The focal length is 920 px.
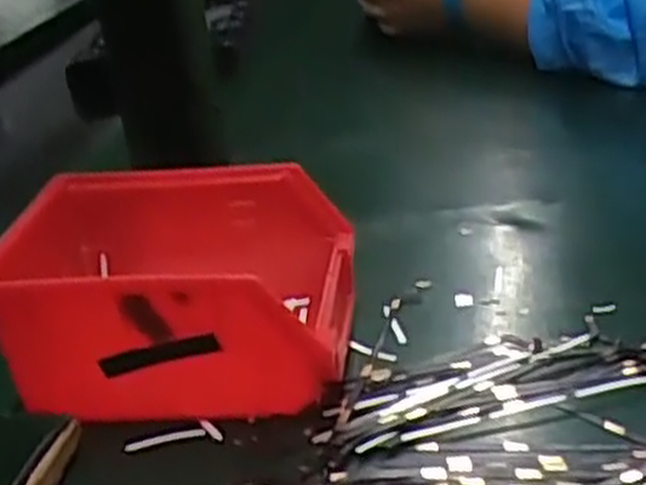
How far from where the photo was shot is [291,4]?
3.513 ft

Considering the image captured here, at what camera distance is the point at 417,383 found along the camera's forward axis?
1.265 feet

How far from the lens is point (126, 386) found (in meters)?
0.377

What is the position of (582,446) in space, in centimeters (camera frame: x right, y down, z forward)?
(9.7, 7.6, 34.0)

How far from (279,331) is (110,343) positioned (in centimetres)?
7.0

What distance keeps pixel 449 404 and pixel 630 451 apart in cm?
7.2

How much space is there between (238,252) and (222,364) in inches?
3.46

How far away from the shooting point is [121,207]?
1.460ft

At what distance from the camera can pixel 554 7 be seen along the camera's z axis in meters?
0.721

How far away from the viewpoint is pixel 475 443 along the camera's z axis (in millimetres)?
350

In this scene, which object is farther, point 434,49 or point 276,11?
point 276,11

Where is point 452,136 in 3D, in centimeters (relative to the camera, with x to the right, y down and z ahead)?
(9.7, -7.9, 68.5)

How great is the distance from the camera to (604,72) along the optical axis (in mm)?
713

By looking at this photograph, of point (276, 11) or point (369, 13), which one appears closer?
point (369, 13)

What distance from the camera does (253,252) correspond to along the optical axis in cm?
43.9

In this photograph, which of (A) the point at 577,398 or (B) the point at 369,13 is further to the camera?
(B) the point at 369,13

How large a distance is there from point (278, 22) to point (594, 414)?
838 mm

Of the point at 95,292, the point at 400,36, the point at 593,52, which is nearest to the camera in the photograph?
the point at 95,292

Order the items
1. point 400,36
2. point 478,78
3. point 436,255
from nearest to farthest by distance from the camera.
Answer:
1. point 436,255
2. point 478,78
3. point 400,36

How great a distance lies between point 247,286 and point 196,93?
8.52 inches

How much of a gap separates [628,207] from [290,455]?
0.336m

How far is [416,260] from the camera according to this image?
18.90 inches

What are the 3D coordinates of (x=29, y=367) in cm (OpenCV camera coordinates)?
(-11.8, 5.0, 37.5)
